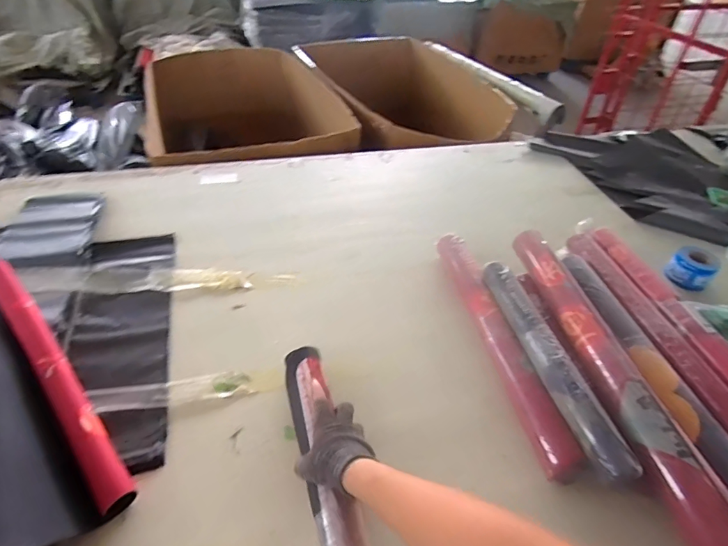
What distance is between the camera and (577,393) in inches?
23.40

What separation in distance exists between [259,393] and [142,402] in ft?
0.55

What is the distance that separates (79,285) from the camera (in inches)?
31.45

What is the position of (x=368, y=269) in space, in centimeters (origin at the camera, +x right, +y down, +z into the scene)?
(1.0, -0.8, 90.4)

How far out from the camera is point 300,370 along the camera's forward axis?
644mm

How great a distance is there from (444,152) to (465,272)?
58.5 centimetres

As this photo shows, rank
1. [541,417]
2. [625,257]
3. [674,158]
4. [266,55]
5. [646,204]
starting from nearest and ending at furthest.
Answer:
[541,417]
[625,257]
[646,204]
[674,158]
[266,55]

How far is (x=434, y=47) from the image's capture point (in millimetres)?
2190

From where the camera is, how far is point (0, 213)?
0.96 metres

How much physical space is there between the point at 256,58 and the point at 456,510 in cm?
194.4

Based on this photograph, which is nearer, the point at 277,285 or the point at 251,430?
the point at 251,430

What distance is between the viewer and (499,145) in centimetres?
133.6

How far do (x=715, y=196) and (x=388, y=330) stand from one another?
3.151ft

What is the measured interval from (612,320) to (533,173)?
617 millimetres

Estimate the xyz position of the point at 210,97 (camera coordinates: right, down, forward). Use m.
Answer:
(-0.693, -0.791, 1.984)

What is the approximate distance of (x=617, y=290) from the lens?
823 millimetres

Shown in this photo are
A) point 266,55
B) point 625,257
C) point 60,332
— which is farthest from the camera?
point 266,55

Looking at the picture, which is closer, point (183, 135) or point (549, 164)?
point (549, 164)

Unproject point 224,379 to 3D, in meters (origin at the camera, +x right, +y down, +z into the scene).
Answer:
(-0.218, 0.167, 0.689)

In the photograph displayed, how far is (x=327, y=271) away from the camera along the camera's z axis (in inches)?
35.21

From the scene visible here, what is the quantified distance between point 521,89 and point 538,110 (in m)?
0.12

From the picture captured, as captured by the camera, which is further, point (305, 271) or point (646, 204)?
point (646, 204)

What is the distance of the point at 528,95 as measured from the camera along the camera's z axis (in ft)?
5.63
